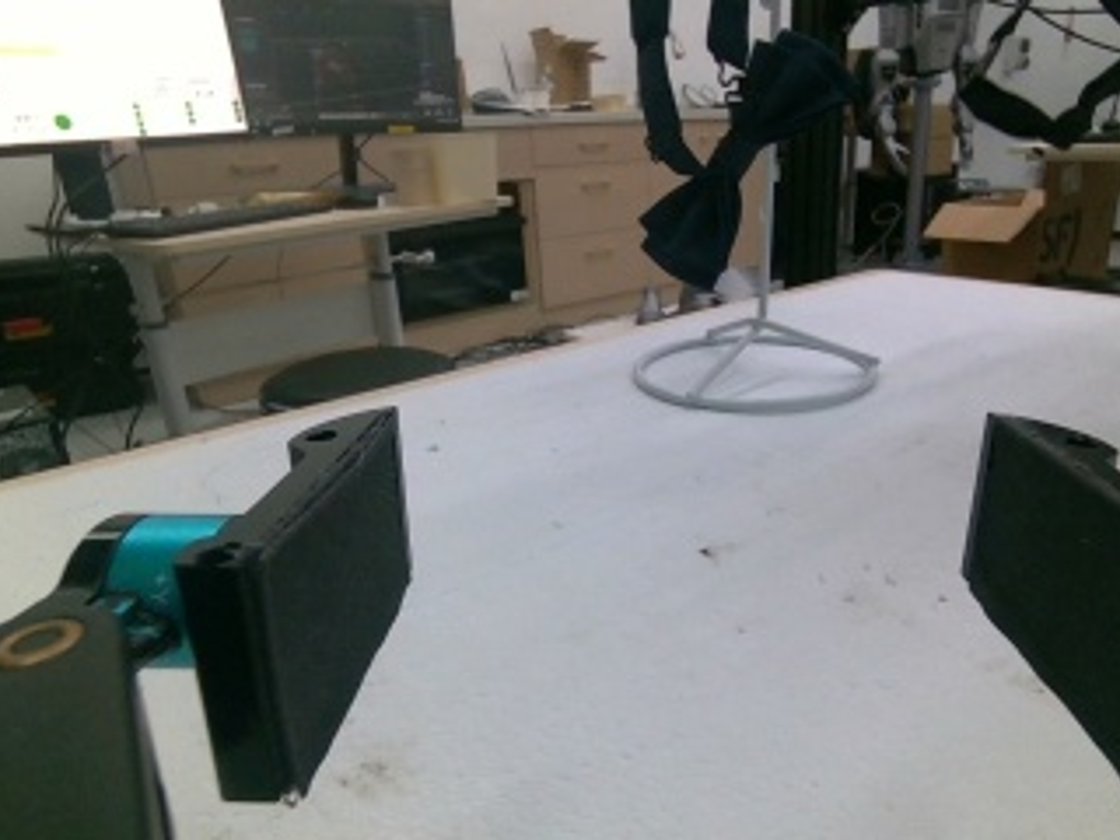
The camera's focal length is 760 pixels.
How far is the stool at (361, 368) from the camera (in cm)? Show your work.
True size ≈ 29.1 cm
Edge pixels: (261, 393), (431, 352)
Apparent size = √((431 - 261)² + (393 - 352)²) = 175 px
Depth = focal length × true size / apparent size = 760 × 29.1 / 175 = 126.4 cm
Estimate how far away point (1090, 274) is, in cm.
231.1
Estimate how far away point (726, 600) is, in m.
0.227
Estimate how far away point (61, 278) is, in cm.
219.1
